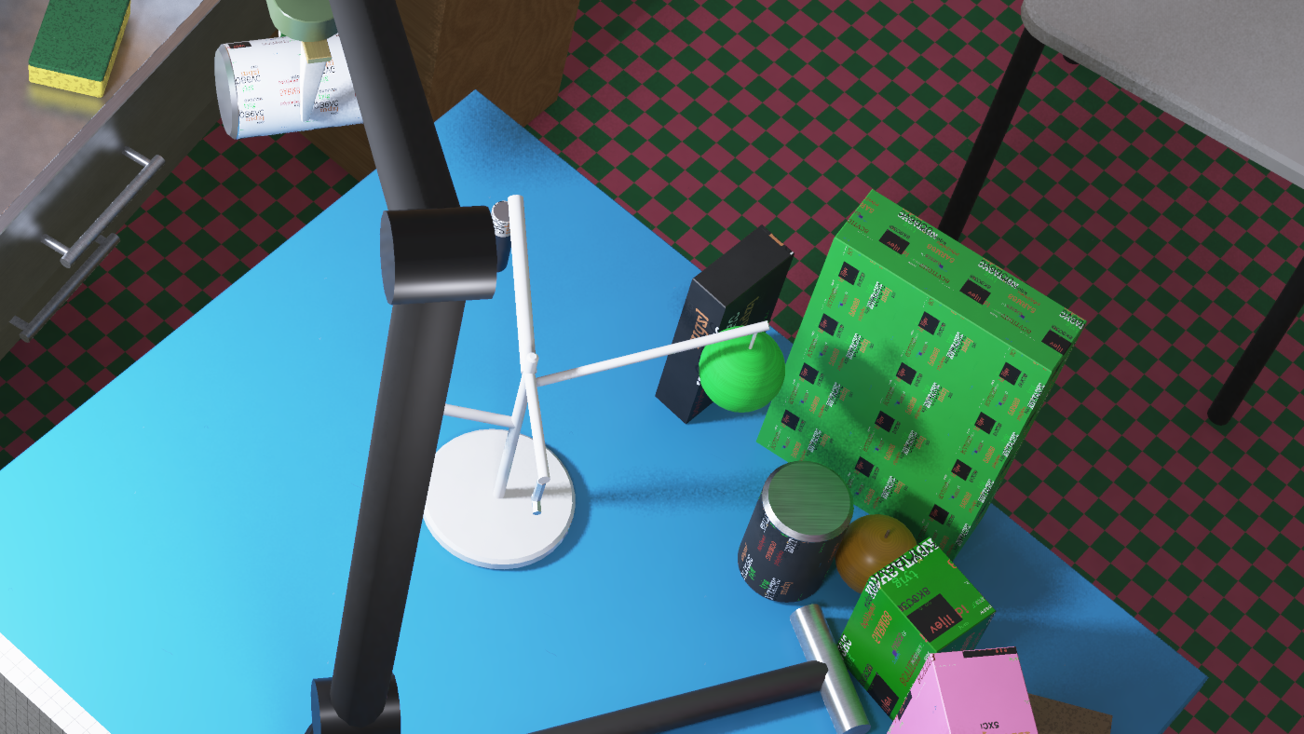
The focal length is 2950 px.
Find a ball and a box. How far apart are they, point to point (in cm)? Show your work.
Ball: pixel (742, 372), depth ≈ 223.4 cm
Box: pixel (916, 373), depth ≈ 227.8 cm
Offset across the image ≈ 13.6 cm
Depth offset = 227.8 − 223.4 = 4.4 cm
Total distance = √(offset across the image² + depth offset²) = √(13.6² + 4.4²) = 14.3 cm
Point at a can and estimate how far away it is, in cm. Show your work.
Location: (794, 531)
Edge pixels: (752, 513), (836, 549)
Span in the image = √((836 − 752)² + (549 − 513)²) = 91 px
Actual span ≈ 7.2 cm
Depth = focal length × actual span ÷ span in the image = 2950 × 7.2 ÷ 91 = 233.4 cm
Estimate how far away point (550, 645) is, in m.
2.33
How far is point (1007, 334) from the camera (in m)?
2.20
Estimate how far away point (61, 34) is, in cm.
264.2
